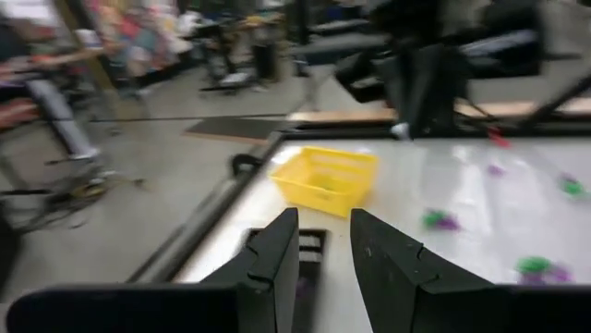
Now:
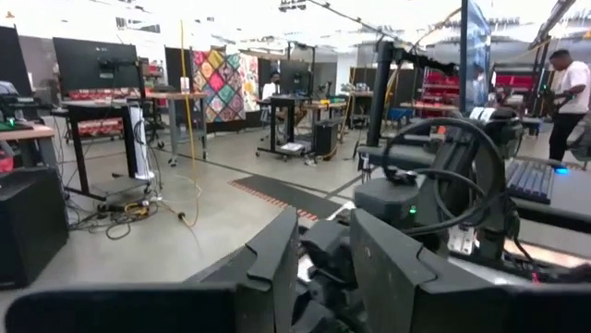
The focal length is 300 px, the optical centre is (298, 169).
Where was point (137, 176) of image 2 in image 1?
[76, 156]
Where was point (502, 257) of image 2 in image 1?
[458, 122]
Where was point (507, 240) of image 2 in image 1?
[463, 106]
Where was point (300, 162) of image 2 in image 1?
[249, 91]
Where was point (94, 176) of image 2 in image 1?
[28, 170]
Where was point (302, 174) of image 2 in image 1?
[255, 103]
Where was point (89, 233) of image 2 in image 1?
[47, 230]
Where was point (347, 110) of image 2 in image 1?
[284, 23]
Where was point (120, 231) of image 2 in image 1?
[80, 218]
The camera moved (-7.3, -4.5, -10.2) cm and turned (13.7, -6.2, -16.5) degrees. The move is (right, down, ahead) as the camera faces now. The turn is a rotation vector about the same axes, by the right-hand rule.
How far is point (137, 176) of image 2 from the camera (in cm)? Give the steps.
In image 1: (76, 156)
Lens distortion: small
Without the rotation = (76, 156) rotated by (-13.7, 6.2, 16.5) degrees = (125, 172)
Shift in x = 125 − 137 = -12 px
Pixels from centre = 125 − 298 = -173 px
Depth = (focal length × move right − pixels from centre × move ahead) ÷ shift = (300 × (-7.3) − (-173) × (-10.2)) ÷ (-12) = (-2190 − 1764.6) ÷ (-12) = -3954.6 ÷ (-12) = 329.6 cm
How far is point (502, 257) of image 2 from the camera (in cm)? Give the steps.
In image 1: (458, 122)
Lens distortion: small
Without the rotation = (458, 122) rotated by (-13.7, 6.2, 16.5) degrees = (501, 249)
Shift in y = 249 − 257 = -8 px, too small to triangulate
Estimated depth ≈ 67.6 cm
